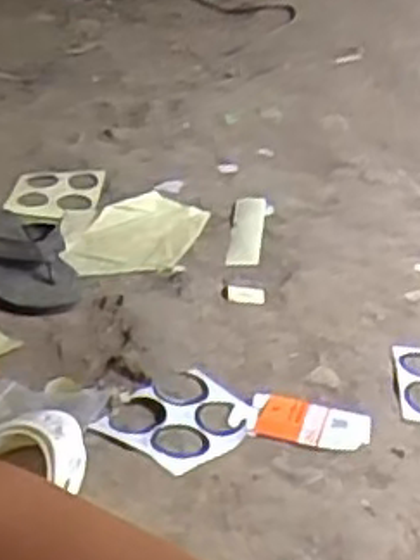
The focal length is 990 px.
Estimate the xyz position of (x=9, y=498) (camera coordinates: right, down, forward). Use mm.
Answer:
(-100, 109, 485)

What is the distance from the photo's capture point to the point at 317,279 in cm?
122.6

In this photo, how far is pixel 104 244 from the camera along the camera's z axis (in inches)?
51.29

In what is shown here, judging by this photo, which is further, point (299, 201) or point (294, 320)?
point (299, 201)

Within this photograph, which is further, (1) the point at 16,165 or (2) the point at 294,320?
(1) the point at 16,165

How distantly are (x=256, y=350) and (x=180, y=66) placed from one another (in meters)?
1.028

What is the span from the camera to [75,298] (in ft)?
3.930

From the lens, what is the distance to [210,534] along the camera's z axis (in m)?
0.834

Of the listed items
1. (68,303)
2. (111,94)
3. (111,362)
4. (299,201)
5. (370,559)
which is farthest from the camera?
(111,94)

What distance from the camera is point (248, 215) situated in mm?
1389

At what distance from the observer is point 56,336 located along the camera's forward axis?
1.131 meters

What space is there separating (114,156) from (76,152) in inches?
2.46

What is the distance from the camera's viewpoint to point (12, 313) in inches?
46.21

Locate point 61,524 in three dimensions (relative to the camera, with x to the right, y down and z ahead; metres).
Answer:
(-0.073, 0.120, 0.475)

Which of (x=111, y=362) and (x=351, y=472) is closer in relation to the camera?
(x=351, y=472)

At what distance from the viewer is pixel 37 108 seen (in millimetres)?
1735

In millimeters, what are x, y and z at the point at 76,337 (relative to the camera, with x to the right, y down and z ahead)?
(-151, 65, 1116)

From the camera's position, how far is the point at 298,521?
86.0 cm

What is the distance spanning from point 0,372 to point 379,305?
1.487ft

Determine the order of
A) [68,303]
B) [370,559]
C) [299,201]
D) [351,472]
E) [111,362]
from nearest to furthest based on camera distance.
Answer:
[370,559], [351,472], [111,362], [68,303], [299,201]

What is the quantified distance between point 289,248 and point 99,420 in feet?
1.390

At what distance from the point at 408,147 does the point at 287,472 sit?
2.931ft

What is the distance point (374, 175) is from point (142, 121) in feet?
1.389
